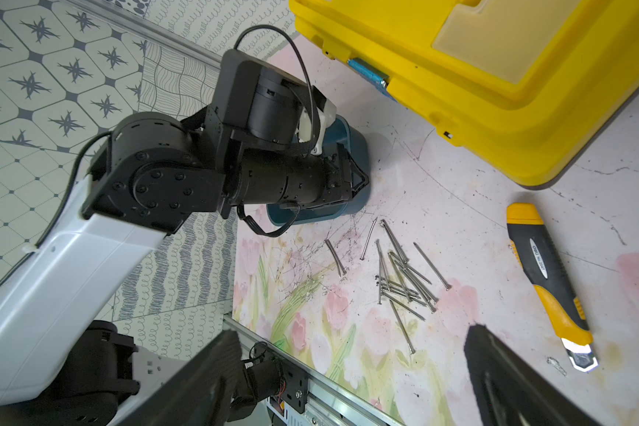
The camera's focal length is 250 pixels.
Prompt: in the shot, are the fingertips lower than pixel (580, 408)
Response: No

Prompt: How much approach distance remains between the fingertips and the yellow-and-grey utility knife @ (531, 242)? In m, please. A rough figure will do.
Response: 0.15 m

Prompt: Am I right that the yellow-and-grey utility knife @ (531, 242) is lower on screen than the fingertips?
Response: No

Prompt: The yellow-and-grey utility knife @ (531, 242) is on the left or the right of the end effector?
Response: Right

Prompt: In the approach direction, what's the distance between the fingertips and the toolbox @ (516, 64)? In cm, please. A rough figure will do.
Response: 10 cm

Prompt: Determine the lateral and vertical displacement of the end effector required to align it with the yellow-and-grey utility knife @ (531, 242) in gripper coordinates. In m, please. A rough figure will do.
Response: 0.19 m to the right, 0.06 m down

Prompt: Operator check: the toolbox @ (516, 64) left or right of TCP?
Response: Right

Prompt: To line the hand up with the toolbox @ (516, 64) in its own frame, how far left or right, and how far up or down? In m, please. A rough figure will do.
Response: 0.09 m to the right, 0.09 m up

